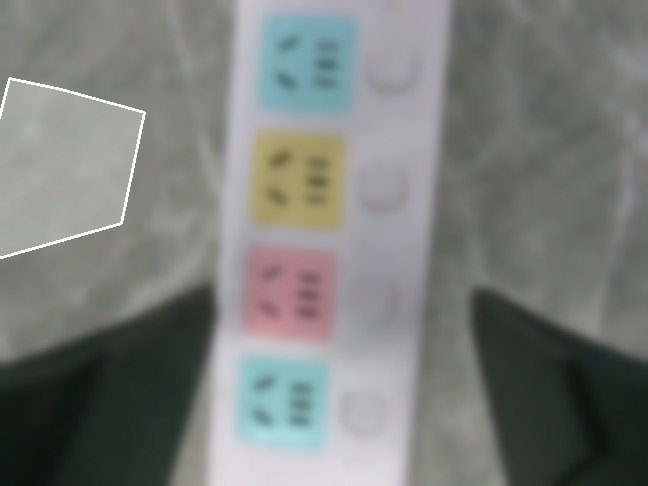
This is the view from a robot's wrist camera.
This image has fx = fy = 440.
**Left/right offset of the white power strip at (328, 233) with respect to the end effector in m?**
left by 0.006

